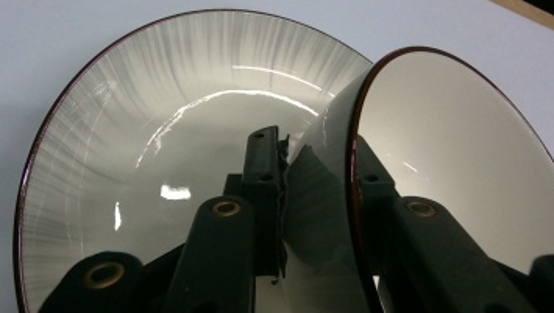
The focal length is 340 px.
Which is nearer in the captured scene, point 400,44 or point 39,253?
point 39,253

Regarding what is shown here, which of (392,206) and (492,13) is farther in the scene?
(492,13)

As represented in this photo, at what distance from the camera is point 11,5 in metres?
0.135

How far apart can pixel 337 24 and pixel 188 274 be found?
0.221 m

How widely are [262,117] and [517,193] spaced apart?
0.128 meters

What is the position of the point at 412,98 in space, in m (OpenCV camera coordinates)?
(0.063, -0.027, 0.158)

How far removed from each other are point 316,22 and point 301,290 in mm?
188

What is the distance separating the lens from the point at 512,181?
16.6cm

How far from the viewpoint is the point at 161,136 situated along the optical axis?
0.435 feet

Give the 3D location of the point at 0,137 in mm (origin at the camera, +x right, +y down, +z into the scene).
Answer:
(-95, -6, 114)

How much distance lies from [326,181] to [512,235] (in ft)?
0.437

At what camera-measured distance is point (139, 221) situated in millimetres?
119

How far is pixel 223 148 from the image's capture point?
0.147 meters

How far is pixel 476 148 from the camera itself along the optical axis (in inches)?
6.66

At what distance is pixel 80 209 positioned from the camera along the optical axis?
0.103 m

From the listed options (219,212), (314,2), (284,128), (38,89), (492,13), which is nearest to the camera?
(219,212)

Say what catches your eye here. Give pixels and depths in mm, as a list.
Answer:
- bowl [462, 162]: 172 mm
- plate [134, 122]: 124 mm

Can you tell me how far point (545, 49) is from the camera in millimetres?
432
